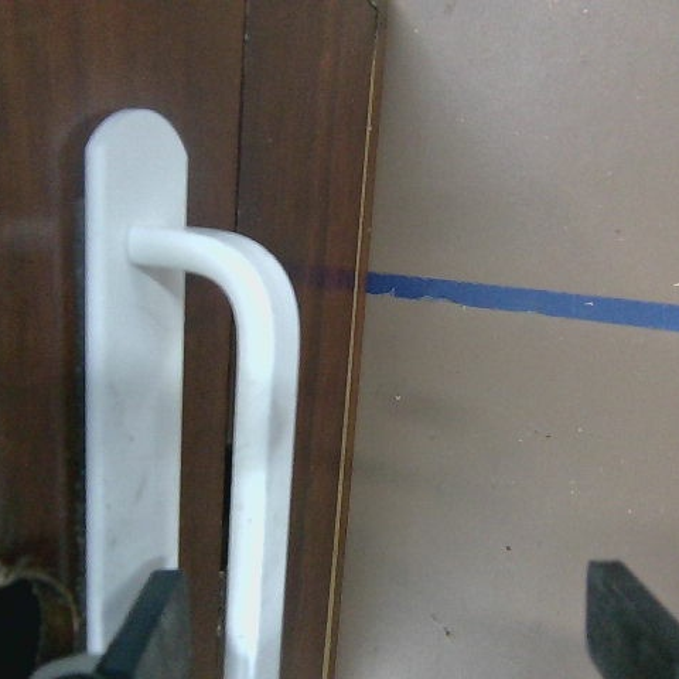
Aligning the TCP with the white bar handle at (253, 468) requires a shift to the left.
